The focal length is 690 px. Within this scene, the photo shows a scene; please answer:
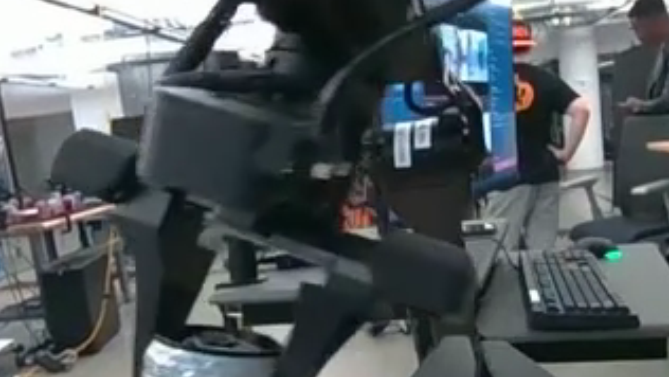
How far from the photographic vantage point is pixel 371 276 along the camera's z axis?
262mm

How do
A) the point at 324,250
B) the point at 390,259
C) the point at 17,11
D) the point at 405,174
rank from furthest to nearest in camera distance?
the point at 17,11, the point at 405,174, the point at 324,250, the point at 390,259

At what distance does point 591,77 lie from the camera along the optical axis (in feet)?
15.805

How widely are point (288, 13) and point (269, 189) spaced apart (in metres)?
0.065

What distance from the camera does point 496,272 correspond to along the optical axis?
1.341 metres

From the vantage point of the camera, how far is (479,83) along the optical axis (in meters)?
1.397

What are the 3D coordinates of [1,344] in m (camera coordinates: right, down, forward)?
(-1.897, 0.901, 4.083)

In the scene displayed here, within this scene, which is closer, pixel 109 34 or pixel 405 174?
pixel 405 174

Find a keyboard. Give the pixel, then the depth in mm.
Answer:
[576, 291], 1067 mm

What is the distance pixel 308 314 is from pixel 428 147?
0.282 meters

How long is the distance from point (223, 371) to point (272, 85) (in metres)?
0.114

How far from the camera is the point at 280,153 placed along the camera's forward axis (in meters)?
0.229

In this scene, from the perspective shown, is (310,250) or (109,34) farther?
(109,34)

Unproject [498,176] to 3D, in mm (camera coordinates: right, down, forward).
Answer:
(365, -25, 1499)

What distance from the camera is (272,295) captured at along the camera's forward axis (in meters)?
1.149

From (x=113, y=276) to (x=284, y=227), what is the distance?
4618 millimetres

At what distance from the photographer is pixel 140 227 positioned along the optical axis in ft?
0.952

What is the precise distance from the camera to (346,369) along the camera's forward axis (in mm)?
3507
